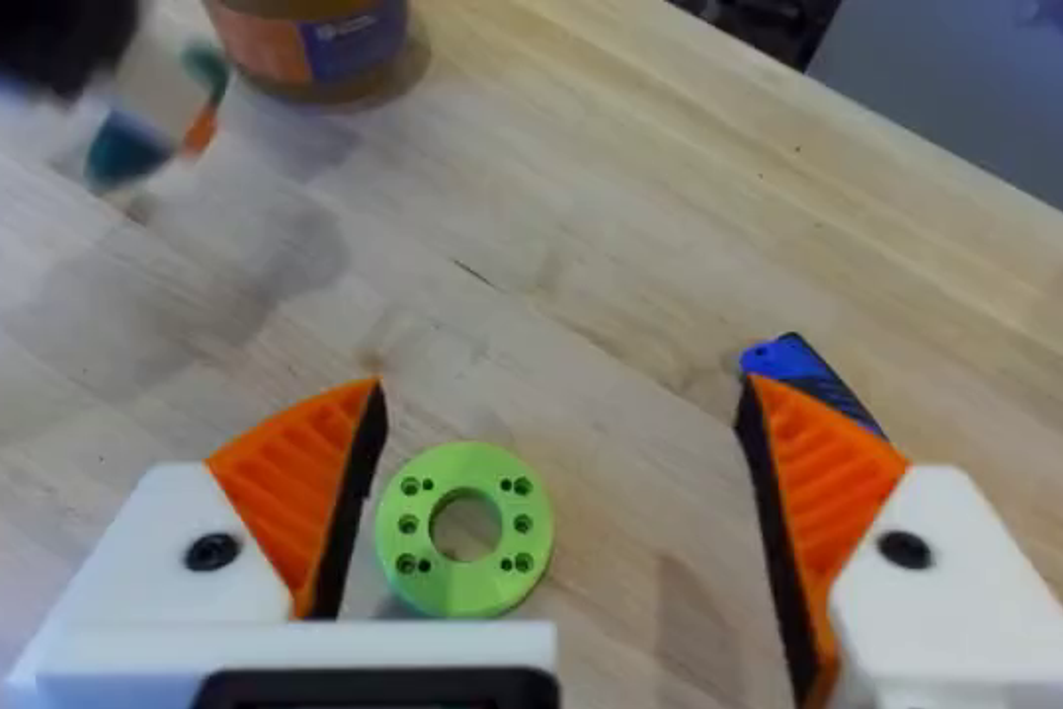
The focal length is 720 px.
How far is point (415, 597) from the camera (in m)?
0.34
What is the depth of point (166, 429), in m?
0.38
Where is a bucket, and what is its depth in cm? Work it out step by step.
Position in the image: (311, 48)
Endpoints: (226, 51), (400, 51)
Size in pixels = 400 - 226 = 174 px
Physical size ≈ 10.8 cm
Distance = focal length × physical size / size in pixels = 720 × 10.8 / 174 = 44.7 cm
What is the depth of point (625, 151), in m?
0.52
